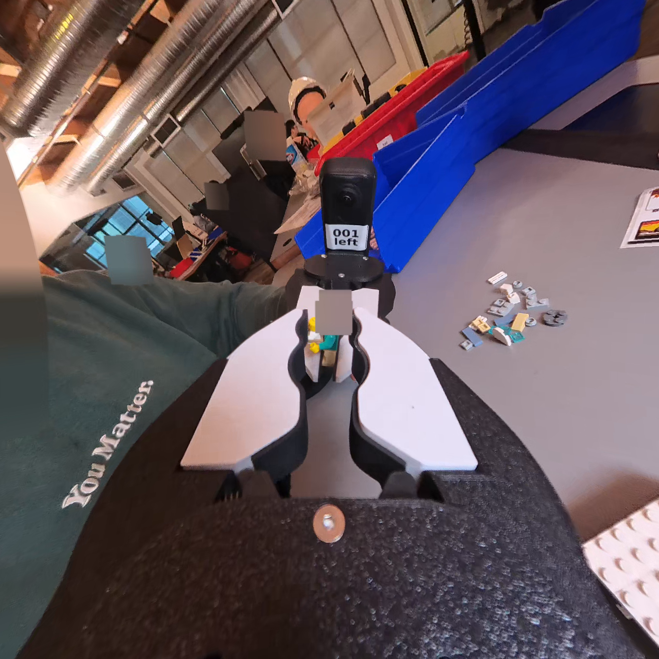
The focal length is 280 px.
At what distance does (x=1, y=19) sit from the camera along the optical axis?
2616mm

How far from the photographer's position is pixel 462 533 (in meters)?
0.048

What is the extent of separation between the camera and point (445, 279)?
346mm

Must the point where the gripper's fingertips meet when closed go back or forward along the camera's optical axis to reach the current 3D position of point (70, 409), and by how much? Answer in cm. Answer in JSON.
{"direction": "forward", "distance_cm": 10.0}

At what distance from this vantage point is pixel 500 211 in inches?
14.61

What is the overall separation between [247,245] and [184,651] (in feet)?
4.154

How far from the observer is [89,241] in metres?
4.989

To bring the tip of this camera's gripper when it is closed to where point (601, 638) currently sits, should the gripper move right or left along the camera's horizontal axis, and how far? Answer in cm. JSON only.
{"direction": "right", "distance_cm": 4.0}

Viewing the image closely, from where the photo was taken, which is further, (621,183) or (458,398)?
(621,183)

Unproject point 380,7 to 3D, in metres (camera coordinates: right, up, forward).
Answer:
(0.915, 5.746, 4.932)

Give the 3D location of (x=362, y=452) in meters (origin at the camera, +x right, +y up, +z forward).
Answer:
(0.009, -0.032, 0.073)

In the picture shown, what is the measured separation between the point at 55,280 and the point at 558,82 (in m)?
0.768

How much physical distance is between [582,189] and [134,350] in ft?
1.756

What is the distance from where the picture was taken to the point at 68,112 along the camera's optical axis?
3.300 metres

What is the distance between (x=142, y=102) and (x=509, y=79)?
18.677ft

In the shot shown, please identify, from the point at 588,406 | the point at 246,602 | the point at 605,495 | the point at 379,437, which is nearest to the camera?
the point at 246,602

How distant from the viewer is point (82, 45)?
257.5 cm

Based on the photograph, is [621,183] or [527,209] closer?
[621,183]

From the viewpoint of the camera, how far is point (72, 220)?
449.0cm

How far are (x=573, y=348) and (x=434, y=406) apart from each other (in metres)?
0.202

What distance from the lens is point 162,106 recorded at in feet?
14.725

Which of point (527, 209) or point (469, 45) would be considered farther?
point (469, 45)

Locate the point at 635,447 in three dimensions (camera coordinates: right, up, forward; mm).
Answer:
(172, -66, 155)

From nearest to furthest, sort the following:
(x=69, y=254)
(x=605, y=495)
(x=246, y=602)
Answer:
(x=246, y=602) < (x=605, y=495) < (x=69, y=254)

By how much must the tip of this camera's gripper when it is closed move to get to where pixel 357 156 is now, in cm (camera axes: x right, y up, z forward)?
(7.4, 45.2, 59.0)

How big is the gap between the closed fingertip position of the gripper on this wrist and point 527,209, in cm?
34.4

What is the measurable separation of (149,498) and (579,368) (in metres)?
0.256
